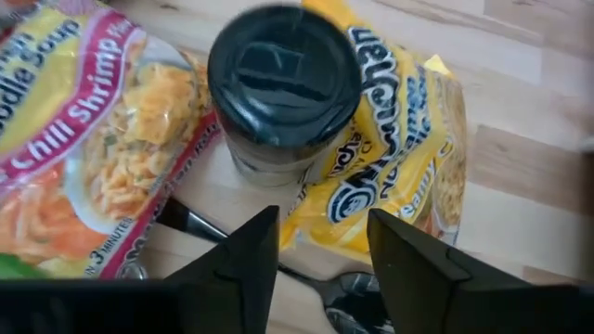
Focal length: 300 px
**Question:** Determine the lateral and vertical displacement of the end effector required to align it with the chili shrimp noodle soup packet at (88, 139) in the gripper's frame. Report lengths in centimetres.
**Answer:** Left by 10.0 cm; up by 2.2 cm.

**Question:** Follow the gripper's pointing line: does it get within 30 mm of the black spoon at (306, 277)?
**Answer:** Nope.

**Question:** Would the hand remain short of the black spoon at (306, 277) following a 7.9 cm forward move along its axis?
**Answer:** Nope.

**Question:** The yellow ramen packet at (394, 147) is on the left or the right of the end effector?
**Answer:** Right.

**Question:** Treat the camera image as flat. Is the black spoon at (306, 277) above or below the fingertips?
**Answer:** Below.

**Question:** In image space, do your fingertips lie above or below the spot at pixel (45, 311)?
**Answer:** Above.

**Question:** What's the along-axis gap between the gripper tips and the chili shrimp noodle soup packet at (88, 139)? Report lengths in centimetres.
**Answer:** Roughly 2.9 cm.

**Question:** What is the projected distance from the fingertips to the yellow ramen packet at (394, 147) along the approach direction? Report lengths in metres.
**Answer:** Roughly 0.018 m.

